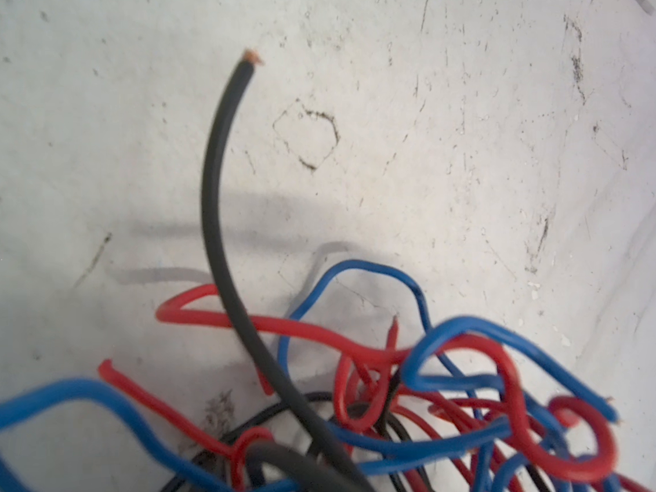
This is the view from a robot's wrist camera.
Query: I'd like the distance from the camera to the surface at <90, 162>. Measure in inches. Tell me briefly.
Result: In this image, the depth of the surface at <90, 162> is roughly 3.3 inches.
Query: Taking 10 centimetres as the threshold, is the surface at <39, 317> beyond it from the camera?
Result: no
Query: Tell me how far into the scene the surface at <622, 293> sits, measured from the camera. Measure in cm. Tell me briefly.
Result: The depth of the surface at <622, 293> is 27.1 centimetres.
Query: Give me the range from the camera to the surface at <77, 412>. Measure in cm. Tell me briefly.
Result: The surface at <77, 412> is at a depth of 7.6 centimetres.
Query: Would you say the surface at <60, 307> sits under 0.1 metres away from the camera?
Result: yes
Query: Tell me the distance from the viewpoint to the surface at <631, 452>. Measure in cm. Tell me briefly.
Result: In camera coordinates, the surface at <631, 452> has a depth of 25.6 centimetres.
